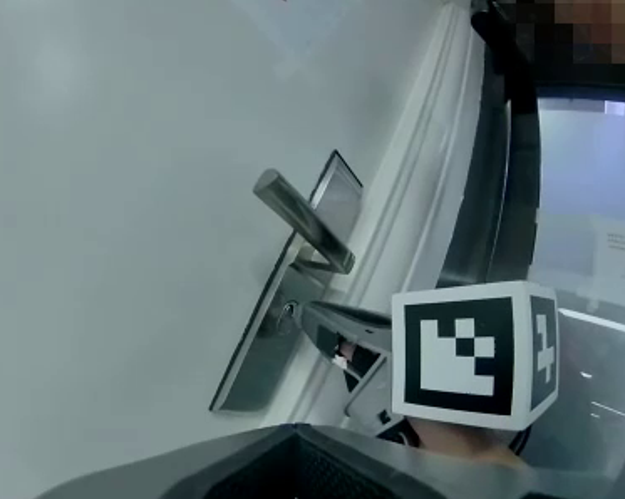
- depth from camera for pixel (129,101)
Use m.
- 0.159 meters
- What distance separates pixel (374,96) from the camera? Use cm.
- 37.0 centimeters
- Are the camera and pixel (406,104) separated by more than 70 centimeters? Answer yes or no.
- no
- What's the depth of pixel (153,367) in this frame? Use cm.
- 17.6 centimeters
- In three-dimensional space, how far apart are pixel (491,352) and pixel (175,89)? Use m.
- 0.271 meters
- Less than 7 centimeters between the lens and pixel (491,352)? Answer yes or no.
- no
